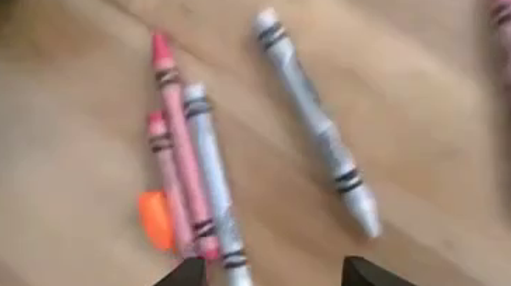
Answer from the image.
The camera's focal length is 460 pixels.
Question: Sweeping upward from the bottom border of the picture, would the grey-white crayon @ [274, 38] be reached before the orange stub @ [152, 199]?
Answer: no

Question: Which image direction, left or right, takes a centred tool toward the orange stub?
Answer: left

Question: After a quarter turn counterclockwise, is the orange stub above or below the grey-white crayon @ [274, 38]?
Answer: below

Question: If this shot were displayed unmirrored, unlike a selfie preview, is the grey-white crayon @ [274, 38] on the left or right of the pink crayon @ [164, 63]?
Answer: right

